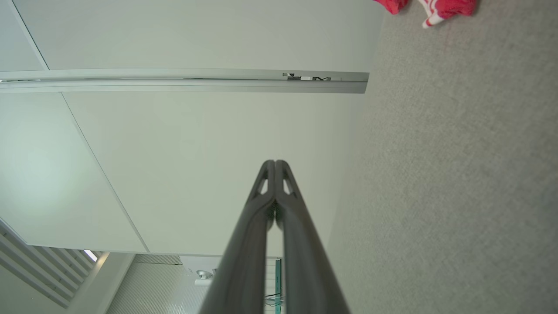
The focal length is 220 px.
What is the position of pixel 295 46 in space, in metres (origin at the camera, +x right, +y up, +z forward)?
(0.048, 0.302, 0.600)

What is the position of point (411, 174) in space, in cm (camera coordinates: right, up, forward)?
(13.8, -2.1, 21.9)

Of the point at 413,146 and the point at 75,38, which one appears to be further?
the point at 75,38

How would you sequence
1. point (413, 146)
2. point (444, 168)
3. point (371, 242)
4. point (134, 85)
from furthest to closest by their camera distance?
point (134, 85) > point (371, 242) > point (413, 146) > point (444, 168)

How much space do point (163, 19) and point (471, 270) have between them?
0.750m

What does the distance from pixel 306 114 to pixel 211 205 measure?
612 mm

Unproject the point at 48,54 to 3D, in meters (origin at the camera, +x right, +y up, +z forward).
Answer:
(-0.688, 0.298, 0.603)

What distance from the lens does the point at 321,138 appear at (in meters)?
0.766

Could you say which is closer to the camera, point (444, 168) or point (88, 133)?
point (444, 168)

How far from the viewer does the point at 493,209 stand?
0.135m

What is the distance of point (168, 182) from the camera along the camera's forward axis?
2.962 feet

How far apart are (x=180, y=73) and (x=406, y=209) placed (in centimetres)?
67.2

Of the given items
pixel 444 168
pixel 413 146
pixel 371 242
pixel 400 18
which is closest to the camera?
pixel 444 168

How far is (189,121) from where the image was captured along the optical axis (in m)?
0.735

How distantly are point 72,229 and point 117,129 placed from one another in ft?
2.632

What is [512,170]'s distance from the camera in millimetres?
123

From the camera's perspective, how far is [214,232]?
1.110 metres

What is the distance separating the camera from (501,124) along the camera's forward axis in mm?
130

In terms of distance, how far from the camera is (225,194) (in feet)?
3.093

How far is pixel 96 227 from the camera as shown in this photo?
108.7cm

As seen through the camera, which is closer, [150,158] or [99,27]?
[99,27]

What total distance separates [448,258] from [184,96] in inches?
28.71

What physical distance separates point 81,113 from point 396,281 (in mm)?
981
